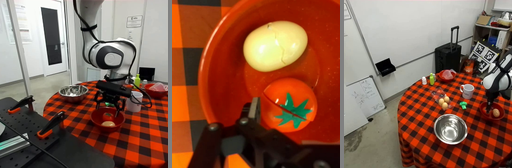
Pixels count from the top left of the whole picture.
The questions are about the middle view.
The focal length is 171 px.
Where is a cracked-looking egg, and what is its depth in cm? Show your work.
Location: (275, 46)
Edge pixels: (245, 58), (305, 32)
Size in the image = √((305 − 245)² + (58 − 32)²) = 65 px
True size ≈ 6.4 cm
Distance = focal length × true size ÷ size in the image = 171 × 6.4 ÷ 65 = 16.8 cm
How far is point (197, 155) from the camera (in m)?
0.086
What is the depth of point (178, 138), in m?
0.204
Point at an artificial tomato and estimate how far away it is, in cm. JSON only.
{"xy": [292, 107], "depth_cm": 16.8}
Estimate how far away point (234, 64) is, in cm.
18.4
